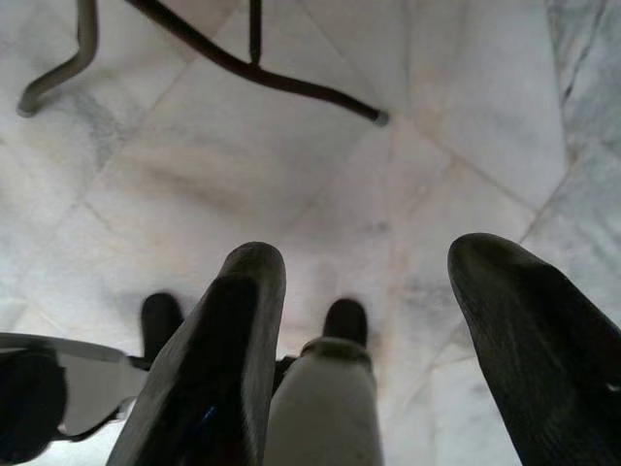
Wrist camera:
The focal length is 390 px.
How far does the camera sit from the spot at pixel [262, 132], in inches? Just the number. 26.7
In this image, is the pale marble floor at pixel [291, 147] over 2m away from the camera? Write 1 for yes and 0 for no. 0
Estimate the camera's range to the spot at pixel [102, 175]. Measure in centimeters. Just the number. 68.4
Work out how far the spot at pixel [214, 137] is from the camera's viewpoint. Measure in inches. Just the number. 26.8
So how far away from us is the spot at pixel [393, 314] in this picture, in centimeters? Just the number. 64.5
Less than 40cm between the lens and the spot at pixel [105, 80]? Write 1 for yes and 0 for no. 0
